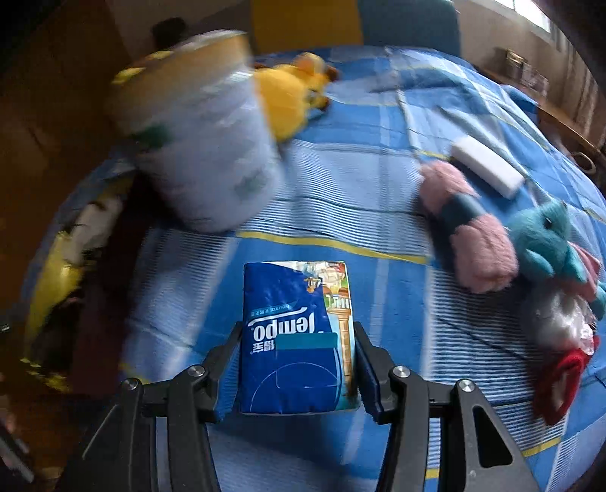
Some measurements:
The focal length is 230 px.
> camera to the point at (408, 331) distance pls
~14 cm
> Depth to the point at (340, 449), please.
~10 cm
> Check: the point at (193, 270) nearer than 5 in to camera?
no
